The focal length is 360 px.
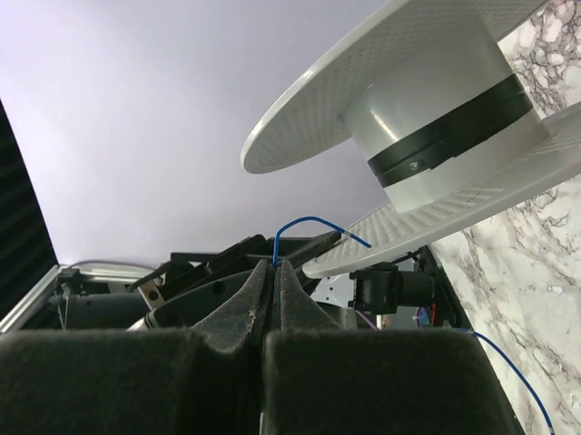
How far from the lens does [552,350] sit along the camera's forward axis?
0.335 metres

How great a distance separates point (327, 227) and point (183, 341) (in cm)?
87.0

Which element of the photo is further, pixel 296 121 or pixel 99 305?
pixel 99 305

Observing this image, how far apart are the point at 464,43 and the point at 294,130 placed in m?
0.079

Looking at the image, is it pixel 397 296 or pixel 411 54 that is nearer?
pixel 411 54

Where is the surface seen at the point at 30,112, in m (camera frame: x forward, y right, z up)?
(0.760, -0.569, 0.232)

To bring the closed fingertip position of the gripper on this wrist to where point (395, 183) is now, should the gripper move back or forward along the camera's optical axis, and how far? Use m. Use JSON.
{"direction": "forward", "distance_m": 0.025}

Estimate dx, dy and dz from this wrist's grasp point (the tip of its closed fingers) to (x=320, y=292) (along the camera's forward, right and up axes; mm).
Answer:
(439, 50, -100)

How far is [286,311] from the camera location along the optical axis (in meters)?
0.089

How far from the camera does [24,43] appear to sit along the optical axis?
685 millimetres

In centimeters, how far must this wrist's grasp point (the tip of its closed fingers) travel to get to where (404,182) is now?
7.2

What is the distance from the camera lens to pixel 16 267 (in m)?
2.415

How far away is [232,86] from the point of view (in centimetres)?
72.4

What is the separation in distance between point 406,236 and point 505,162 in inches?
2.40

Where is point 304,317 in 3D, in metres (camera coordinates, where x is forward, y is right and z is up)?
(0.085, 0.003, -0.023)

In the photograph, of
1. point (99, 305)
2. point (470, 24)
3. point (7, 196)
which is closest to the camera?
point (470, 24)

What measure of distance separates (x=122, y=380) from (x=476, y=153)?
154 millimetres

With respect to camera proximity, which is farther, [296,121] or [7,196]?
[7,196]

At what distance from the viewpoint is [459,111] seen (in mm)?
147

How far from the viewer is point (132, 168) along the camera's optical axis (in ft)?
2.705

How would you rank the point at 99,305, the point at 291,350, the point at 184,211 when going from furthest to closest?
the point at 184,211
the point at 99,305
the point at 291,350

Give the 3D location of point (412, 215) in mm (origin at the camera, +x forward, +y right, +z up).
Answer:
(160, 54, 2)

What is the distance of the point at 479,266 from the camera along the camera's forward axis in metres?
0.475

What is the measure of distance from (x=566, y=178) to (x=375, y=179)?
752 millimetres

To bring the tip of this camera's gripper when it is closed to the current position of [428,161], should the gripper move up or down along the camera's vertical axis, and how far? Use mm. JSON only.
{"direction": "up", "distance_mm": 45}

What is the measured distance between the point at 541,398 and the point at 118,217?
0.904 metres

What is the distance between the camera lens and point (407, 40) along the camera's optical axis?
12.5cm
